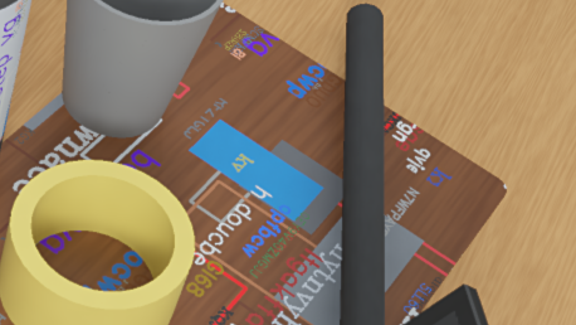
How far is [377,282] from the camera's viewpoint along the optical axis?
32.36 inches

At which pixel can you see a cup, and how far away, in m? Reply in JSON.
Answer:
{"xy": [122, 49], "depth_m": 0.804}

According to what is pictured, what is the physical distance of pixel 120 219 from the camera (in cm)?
81.0

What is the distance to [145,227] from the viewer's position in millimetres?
803

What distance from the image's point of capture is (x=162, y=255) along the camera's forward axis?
2.605ft

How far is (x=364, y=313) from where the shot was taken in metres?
0.804

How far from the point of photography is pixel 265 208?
868 mm

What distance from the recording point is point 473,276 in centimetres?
88.0

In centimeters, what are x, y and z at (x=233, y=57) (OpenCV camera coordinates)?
(-3.5, -6.7, 94.4)

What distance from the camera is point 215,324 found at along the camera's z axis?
31.61 inches
